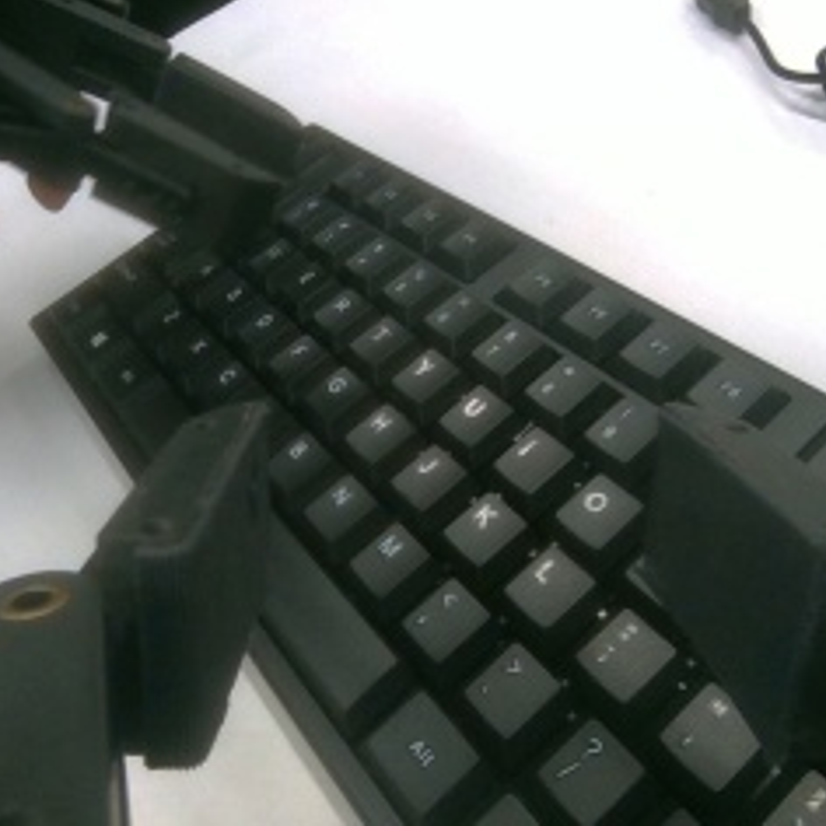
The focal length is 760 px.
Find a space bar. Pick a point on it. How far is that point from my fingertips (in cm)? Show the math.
Where the fingertips would meet: pixel (450, 465), depth ≈ 11.2 cm
Space bar: pixel (348, 666), depth ≈ 15.1 cm
Forward = object depth - fingertip depth = 15.1 - 11.2 = 3.9 cm
Right of the fingertips ≈ -1.7 cm
Down from the fingertips ≈ 4.3 cm
Distance = sqrt(forward^2 + right^2 + down^2) = sqrt(3.9^2 + (-1.7)^2 + 4.3^2) = 6.0 cm
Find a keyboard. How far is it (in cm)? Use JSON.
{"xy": [502, 694], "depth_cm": 13.8}
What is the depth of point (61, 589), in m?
0.069
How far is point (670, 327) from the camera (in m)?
0.178
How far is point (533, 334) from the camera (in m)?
0.188
